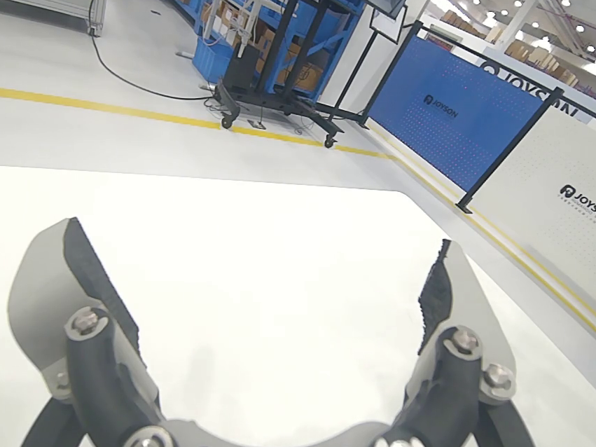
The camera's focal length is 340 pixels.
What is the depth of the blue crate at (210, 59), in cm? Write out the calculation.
Real size ~ 34.1 cm
Edge pixels: (207, 79), (216, 41)
Apparent size = sqrt((216 - 207)**2 + (79 - 41)**2) = 39 px
Distance from the camera = focal length * real size / apparent size = 340 * 34.1 / 39 = 297.3 cm
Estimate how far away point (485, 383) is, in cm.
7.9
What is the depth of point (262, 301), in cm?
37.2
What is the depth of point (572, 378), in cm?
54.7
